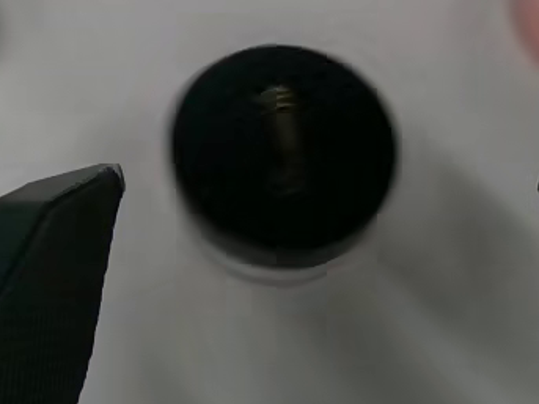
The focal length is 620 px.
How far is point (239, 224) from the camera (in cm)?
12.8
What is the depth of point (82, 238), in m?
0.083
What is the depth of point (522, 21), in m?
0.194
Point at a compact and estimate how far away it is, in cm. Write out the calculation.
Location: (282, 134)
Endpoints: (198, 76), (359, 237)
Apparent size = sqrt((359 - 198)^2 + (237 - 76)^2) = 228 px
True size ≈ 5.1 cm
Depth = focal length * true size / apparent size = 620 * 5.1 / 228 = 13.9 cm
